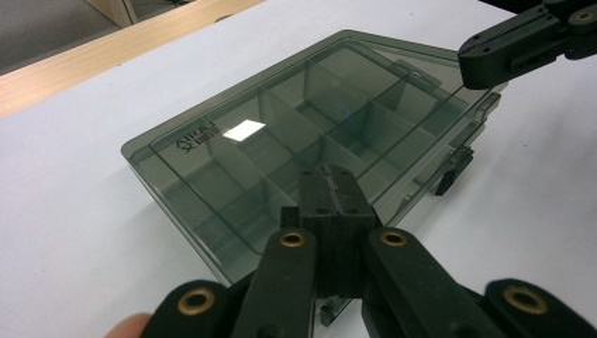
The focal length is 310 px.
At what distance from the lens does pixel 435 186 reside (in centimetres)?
22.0

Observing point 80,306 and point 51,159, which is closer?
point 80,306

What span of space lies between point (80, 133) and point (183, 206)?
0.145 m

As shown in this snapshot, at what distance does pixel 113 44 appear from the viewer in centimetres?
35.1

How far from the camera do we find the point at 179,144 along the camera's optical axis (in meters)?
0.191

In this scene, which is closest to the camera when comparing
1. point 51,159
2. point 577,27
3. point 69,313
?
point 577,27

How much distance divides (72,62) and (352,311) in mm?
373

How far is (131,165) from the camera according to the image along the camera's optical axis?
175mm

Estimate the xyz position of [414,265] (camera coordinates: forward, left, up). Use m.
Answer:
(0.063, -0.024, -0.020)

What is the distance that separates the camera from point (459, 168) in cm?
19.9

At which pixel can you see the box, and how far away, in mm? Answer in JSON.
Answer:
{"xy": [303, 133], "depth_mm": 211}

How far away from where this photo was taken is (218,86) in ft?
0.925

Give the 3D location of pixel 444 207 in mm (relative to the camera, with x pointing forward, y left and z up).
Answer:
(215, -103, -27)

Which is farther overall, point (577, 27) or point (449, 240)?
point (449, 240)

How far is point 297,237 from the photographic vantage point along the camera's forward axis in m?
0.074

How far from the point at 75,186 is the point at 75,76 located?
0.550ft

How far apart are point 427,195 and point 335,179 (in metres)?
0.141

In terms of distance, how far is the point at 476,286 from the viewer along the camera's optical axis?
0.182 meters
